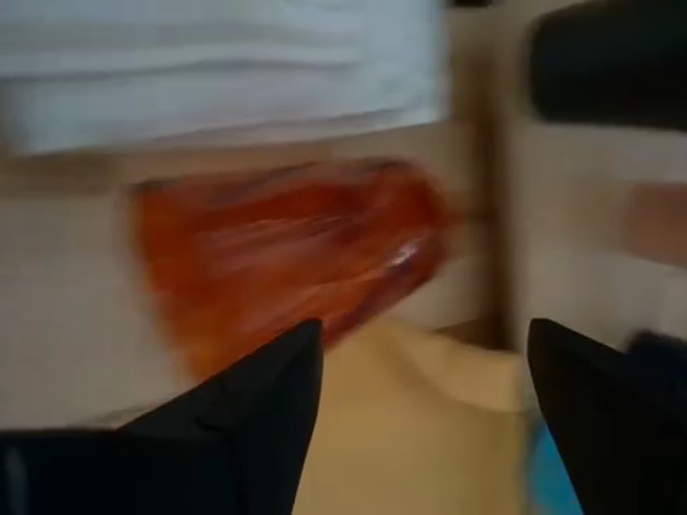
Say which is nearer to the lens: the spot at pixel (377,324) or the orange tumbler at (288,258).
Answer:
the orange tumbler at (288,258)
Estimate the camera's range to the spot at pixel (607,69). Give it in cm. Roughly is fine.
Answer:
19 centimetres
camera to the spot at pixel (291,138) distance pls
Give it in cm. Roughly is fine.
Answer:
24 centimetres
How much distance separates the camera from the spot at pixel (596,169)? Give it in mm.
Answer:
321 millimetres
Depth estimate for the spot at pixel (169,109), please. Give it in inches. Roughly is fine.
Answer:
8 inches
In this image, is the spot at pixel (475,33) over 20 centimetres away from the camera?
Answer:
yes
